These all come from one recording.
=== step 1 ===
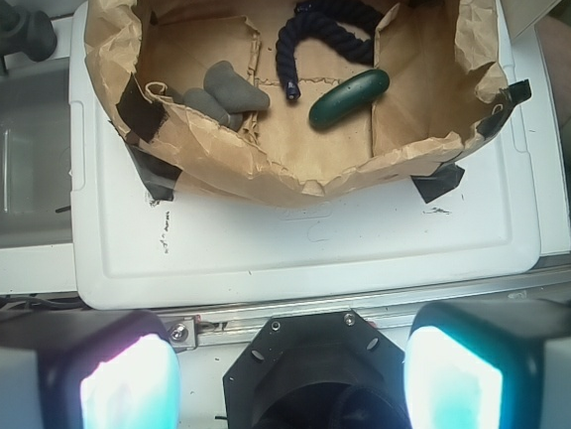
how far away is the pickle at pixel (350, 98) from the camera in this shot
approx. 10.5 in
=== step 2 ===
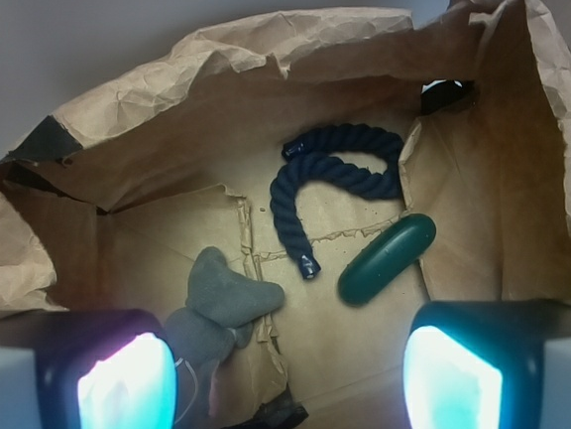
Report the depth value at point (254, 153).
approx. 8.9 in
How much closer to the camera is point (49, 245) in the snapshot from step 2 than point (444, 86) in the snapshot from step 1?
3.8 in
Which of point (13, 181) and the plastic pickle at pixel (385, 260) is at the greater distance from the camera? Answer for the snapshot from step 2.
the plastic pickle at pixel (385, 260)
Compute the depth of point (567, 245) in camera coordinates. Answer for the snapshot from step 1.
approx. 11.1 in
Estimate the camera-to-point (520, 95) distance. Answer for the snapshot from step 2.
approx. 6.2 in
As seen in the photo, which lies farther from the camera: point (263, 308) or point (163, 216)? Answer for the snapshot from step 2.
point (163, 216)
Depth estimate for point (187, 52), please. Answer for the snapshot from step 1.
approx. 11.3 in
